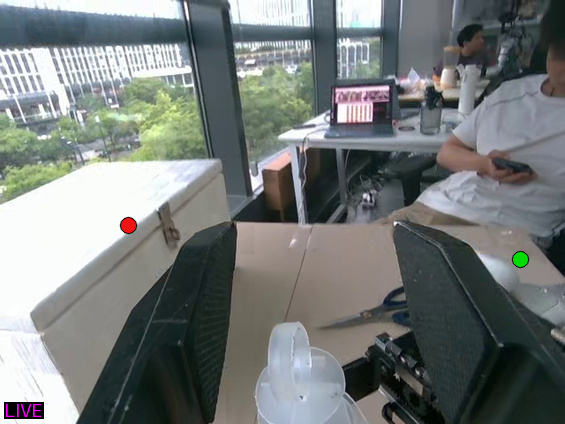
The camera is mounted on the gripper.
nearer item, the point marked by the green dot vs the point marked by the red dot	the point marked by the red dot
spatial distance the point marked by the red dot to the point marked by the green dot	530 millimetres
